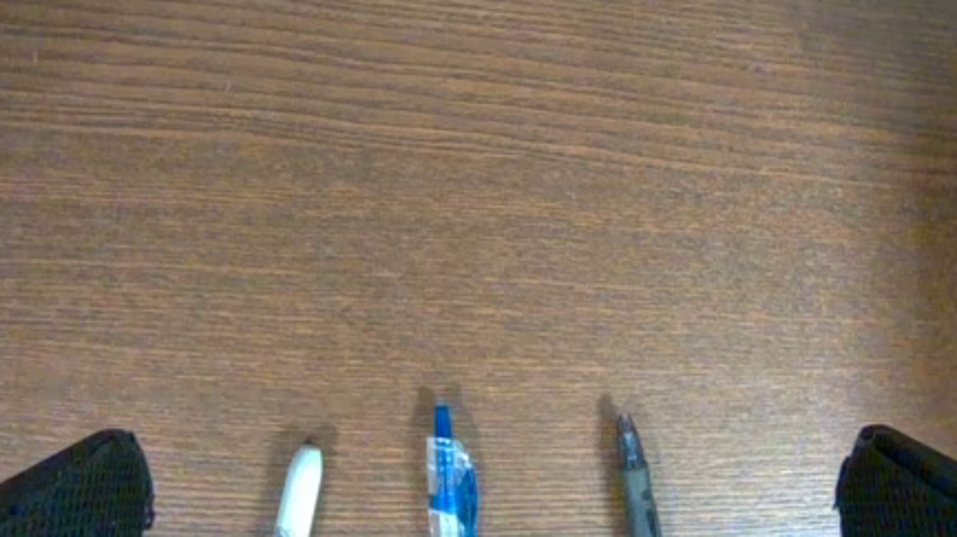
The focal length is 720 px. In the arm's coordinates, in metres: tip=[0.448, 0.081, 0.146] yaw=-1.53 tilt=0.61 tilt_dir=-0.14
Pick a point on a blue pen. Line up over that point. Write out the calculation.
Blue pen: pixel (447, 458)
Where the gripper would land: (446, 374)
Gap right in the image ≈ 0.000 m
Gap up in the image ≈ -0.027 m
Image right, in the arm's axes = (cos(yaw), sin(yaw)) = (cos(-1.53), sin(-1.53)) = (0.041, -0.999)
Image up, in the arm's axes = (-sin(yaw), cos(yaw)) = (0.999, 0.041)
Move = gap right × image right + gap up × image up = 0.000 × (0.041, -0.999) + (-0.027) × (0.999, 0.041) = (-0.027, -0.001) m
New position = tip + move = (0.448, 0.081) + (-0.027, -0.001) = (0.421, 0.080) m
Length of the move = √((-0.027)² + (-0.001)²) = 0.027 m
Lined up before the move (within 0.02 m)? 0.027 ≥ 0.02, so no
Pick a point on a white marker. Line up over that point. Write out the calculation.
White marker: pixel (306, 469)
Where the gripper would land: (446, 374)
Gap right in the image ≈ -0.045 m
Gap up in the image ≈ -0.030 m
Image right, in the arm's axes = (cos(yaw), sin(yaw)) = (cos(-1.53), sin(-1.53)) = (0.041, -0.999)
Image up, in the arm's axes = (-sin(yaw), cos(yaw)) = (0.999, 0.041)
Move = gap right × image right + gap up × image up = -0.045 × (0.041, -0.999) + (-0.030) × (0.999, 0.041) = (-0.032, 0.044) m
New position = tip + move = (0.448, 0.081) + (-0.032, 0.044) = (0.416, 0.125) m
Length of the move = √((-0.032)² + 0.044²) = 0.054 m
Lined up before the move (within 0.02 m)? 0.054 ≥ 0.02, so no
